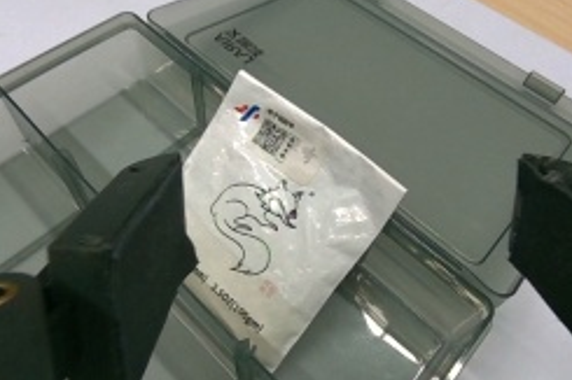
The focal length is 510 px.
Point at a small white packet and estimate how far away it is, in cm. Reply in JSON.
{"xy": [293, 199], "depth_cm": 18.5}
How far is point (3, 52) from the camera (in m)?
0.262
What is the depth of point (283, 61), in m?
0.262
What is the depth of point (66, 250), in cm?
6.6
